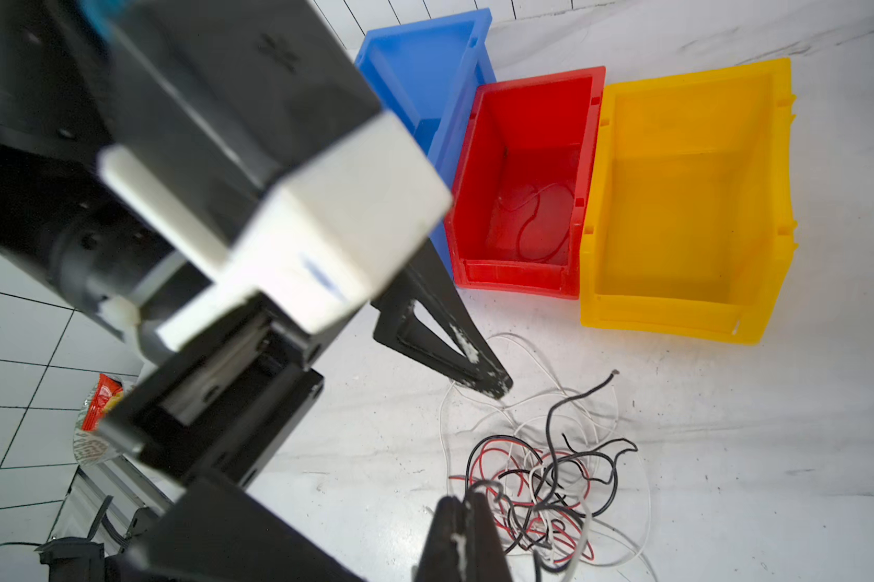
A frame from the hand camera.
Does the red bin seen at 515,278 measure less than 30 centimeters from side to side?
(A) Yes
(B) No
(A) Yes
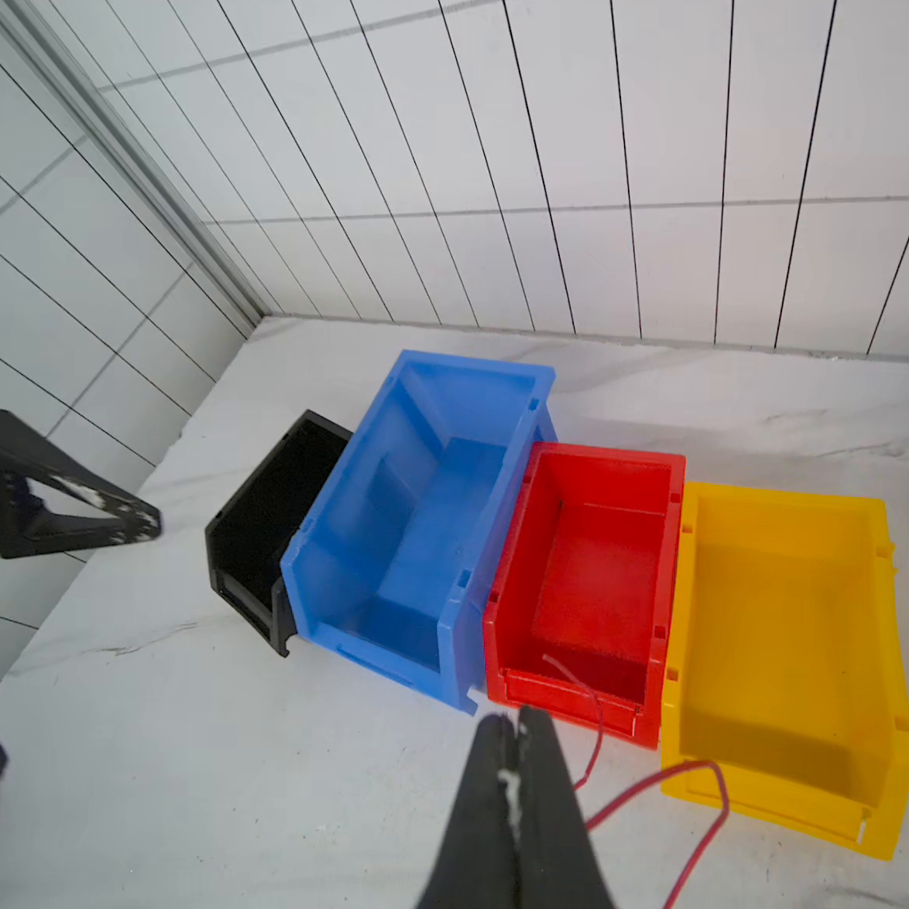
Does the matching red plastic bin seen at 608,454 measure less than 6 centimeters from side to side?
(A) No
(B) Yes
(A) No
